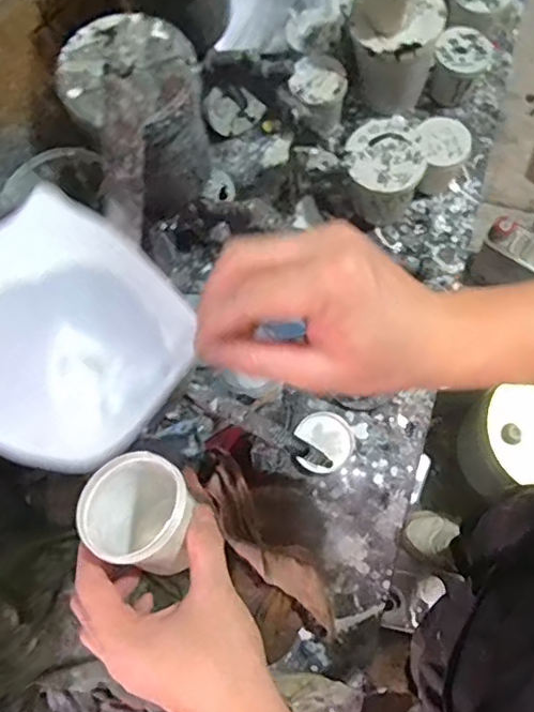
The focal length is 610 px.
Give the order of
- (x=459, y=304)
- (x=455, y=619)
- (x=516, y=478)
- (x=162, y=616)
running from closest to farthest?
1. (x=459, y=304)
2. (x=162, y=616)
3. (x=455, y=619)
4. (x=516, y=478)

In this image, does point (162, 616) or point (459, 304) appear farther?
point (162, 616)

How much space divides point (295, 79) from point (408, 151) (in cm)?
17.7

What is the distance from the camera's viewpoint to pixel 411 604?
3.239 feet

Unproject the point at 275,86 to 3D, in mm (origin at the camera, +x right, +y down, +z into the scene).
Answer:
(10, -268, 627)

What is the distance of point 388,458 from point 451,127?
394 millimetres

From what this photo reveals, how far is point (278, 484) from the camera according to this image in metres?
0.693

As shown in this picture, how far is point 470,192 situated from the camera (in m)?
0.765

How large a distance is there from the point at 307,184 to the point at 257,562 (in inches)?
18.12

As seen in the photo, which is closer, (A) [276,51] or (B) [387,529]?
(B) [387,529]

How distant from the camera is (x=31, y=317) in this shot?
0.332 metres

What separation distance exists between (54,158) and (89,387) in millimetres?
418

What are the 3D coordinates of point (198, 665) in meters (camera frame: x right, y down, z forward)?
(-0.037, 0.171, 0.333)

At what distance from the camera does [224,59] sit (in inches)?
24.44

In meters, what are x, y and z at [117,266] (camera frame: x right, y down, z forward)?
(-0.076, -0.046, 0.328)

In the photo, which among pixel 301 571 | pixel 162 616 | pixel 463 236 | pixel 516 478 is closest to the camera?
pixel 162 616

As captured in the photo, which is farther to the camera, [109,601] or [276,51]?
[276,51]

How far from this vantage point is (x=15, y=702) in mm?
630

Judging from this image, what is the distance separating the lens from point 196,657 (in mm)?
334

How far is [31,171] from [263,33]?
13.77 inches

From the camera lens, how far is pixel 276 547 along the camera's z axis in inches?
25.75

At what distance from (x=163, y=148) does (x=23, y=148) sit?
246mm

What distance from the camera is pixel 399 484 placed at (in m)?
0.680
